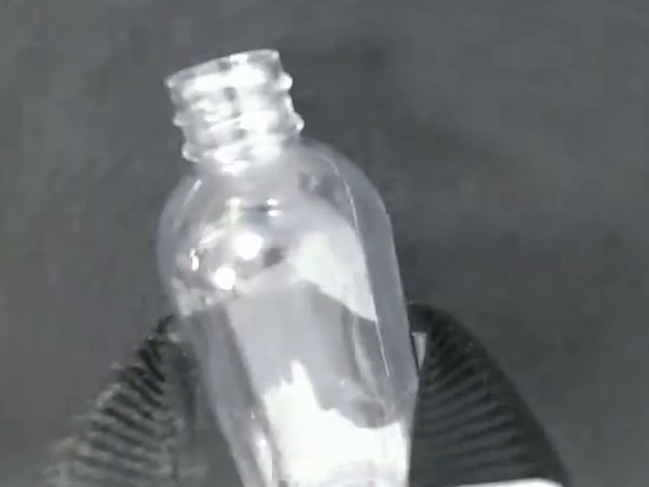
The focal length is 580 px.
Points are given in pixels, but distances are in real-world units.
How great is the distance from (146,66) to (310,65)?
31 mm

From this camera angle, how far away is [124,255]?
131 millimetres

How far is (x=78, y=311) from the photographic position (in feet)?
0.457

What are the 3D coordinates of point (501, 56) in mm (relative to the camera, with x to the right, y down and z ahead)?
(32, -34, 108)

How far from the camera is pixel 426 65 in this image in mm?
109

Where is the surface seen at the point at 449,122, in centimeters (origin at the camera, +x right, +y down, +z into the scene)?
(2.4, -2.3, 11.3)

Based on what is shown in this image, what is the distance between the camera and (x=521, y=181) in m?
0.118

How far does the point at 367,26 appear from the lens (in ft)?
0.349

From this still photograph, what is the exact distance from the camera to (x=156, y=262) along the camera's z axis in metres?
0.131

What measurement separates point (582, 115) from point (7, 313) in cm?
13.4

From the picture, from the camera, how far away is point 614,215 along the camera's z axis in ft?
0.394

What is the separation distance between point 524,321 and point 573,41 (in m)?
0.060

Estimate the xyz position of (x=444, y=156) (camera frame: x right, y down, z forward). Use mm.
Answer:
(24, -17, 116)

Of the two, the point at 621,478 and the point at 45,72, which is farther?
the point at 621,478

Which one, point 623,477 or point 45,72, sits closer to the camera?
point 45,72

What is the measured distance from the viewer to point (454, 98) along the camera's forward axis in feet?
0.365

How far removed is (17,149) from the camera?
4.77 inches

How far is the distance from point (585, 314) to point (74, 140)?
115 mm

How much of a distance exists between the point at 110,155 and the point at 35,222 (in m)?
0.025

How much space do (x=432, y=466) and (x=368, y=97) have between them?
66mm

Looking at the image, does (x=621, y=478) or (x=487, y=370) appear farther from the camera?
(x=621, y=478)
